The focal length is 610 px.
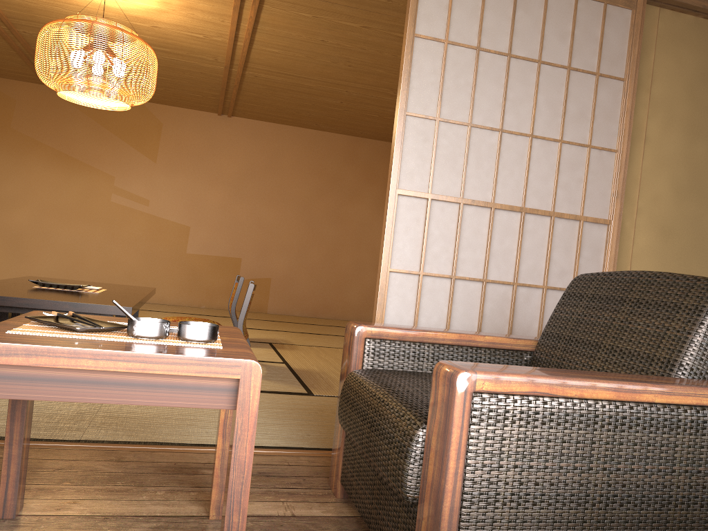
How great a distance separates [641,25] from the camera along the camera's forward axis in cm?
251

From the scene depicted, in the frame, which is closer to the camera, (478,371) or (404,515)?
(478,371)

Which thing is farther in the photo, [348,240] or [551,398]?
[348,240]

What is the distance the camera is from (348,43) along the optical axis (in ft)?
16.2

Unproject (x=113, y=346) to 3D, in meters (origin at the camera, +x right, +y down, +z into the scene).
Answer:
(-0.44, 0.13, 1.13)

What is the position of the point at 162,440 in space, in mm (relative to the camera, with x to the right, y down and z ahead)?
(-694, 587, 2217)

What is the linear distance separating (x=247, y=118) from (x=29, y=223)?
294 centimetres

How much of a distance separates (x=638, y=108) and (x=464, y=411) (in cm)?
203

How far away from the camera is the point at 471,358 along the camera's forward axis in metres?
1.93

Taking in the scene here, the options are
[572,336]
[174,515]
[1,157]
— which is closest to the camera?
[174,515]

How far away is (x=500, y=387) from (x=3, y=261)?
7.63 m

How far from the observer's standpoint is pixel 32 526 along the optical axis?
1.45m

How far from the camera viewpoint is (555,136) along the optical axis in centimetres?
389

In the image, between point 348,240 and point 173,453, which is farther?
point 348,240

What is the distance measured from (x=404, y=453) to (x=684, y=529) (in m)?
0.59

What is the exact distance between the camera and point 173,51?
221 inches

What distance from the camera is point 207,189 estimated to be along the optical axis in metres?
7.86

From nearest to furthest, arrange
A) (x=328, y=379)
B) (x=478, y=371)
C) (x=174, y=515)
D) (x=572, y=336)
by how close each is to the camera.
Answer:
(x=478, y=371) < (x=174, y=515) < (x=572, y=336) < (x=328, y=379)

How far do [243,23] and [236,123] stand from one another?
3246mm

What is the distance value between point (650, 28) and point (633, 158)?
556mm

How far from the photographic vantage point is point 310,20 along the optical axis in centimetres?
455

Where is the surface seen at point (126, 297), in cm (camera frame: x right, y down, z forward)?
(-146, 13, 393)

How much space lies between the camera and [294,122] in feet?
25.9
